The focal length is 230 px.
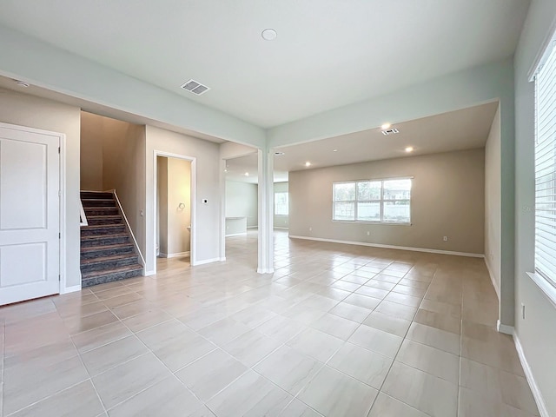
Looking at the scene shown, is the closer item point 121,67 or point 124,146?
point 121,67

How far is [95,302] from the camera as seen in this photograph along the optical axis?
123 inches

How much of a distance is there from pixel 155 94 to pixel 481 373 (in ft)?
14.0

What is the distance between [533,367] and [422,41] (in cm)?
273

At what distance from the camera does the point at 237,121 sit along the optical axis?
3.92m

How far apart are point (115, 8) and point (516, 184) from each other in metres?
3.74

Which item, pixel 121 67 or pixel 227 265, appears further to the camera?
pixel 227 265

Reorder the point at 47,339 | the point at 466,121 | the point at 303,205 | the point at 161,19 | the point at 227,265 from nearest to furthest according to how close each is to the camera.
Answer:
the point at 161,19 → the point at 47,339 → the point at 466,121 → the point at 227,265 → the point at 303,205

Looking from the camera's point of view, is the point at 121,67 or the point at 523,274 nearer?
the point at 523,274

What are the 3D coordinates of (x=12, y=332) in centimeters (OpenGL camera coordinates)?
(-271, -127, -235)

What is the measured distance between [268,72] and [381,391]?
307cm

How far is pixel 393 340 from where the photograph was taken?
223 centimetres

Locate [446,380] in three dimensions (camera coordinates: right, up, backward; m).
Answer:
(1.25, -1.27, -1.70)

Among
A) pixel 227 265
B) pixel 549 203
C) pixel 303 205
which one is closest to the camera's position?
pixel 549 203

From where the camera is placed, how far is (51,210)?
3.36 meters

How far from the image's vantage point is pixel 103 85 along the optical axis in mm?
2459

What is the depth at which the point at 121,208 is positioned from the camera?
5254 millimetres

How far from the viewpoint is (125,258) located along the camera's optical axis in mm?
4418

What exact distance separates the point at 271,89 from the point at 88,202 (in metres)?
4.92

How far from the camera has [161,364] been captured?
73.7 inches

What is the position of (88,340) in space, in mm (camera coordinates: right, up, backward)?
(-1825, -1274, -2211)

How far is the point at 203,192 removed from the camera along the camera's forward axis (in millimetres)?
5336

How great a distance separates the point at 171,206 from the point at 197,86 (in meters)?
3.79
